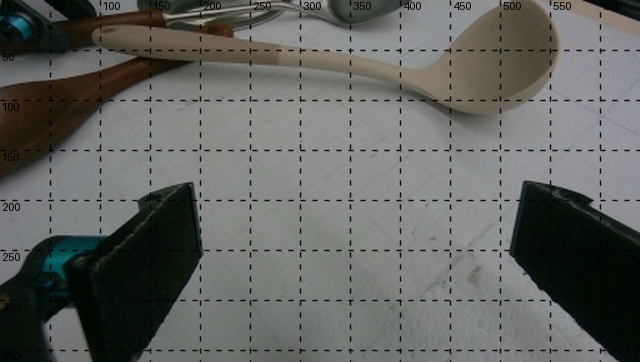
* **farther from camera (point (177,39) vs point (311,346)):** point (177,39)
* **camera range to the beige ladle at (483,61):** 0.210 metres
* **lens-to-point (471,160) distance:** 0.193 metres
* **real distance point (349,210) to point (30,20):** 0.253 metres
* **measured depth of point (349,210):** 0.171 metres
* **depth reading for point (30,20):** 0.224 metres
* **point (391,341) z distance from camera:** 0.134 metres
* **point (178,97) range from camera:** 0.224 metres
